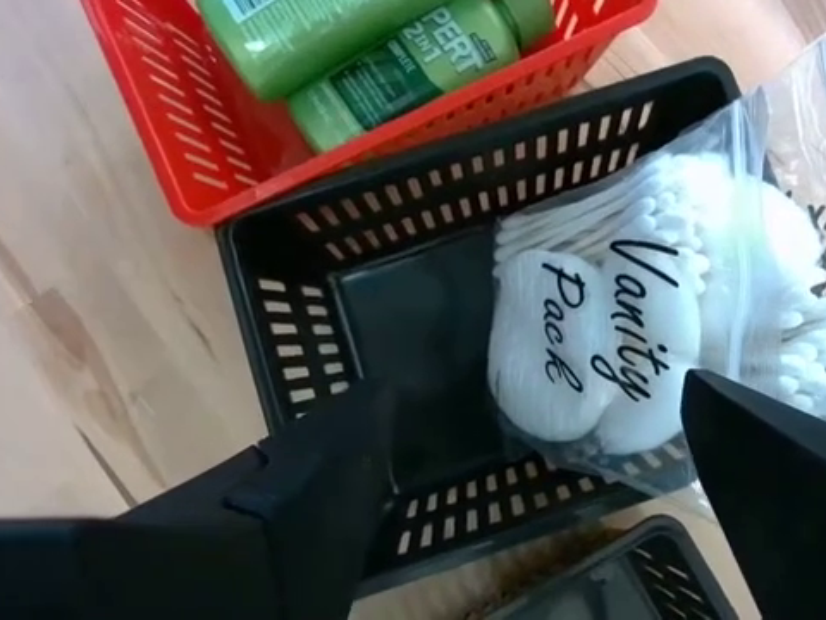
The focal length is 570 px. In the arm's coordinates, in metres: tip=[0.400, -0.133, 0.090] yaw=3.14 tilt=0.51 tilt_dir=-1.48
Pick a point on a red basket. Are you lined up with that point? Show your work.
Red basket: at (231, 155)
Where the gripper would land: (544, 399)
Offset right in the image ≈ -0.107 m
Offset up in the image ≈ 0.083 m
Image right, in the arm's axes = (cos(yaw), sin(yaw)) = (cos(3.14), sin(3.14)) = (-1.000, 0.002)
Image up, in the arm's axes = (-sin(yaw), cos(yaw)) = (-0.002, -1.000)
Move = offset right × image right + offset up × image up = -0.107 × (-1.000, 0.002) + 0.083 × (-0.002, -1.000) = (0.107, -0.083) m
Goal = tip + move = (0.400, -0.133) + (0.107, -0.083) = (0.507, -0.216) m
Distance to move = √(0.107² + (-0.083)²) = 0.135 m
Lined up (within 0.02 m)? 0.135 ≥ 0.02, so no
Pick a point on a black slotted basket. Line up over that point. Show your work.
Black slotted basket: at (357, 260)
Where the gripper would land: (544, 399)
Offset right in the image ≈ -0.066 m
Offset up in the image ≈ 0.050 m
Image right, in the arm's axes = (cos(yaw), sin(yaw)) = (cos(3.14), sin(3.14)) = (-1.000, 0.002)
Image up, in the arm's axes = (-sin(yaw), cos(yaw)) = (-0.002, -1.000)
Move = offset right × image right + offset up × image up = -0.066 × (-1.000, 0.002) + 0.050 × (-0.002, -1.000) = (0.066, -0.050) m
Goal = tip + move = (0.400, -0.133) + (0.066, -0.050) = (0.466, -0.183) m
Distance to move = √(0.066² + (-0.050)²) = 0.083 m
Lined up to begin with (within 0.02 m)? 0.083 ≥ 0.02, so no
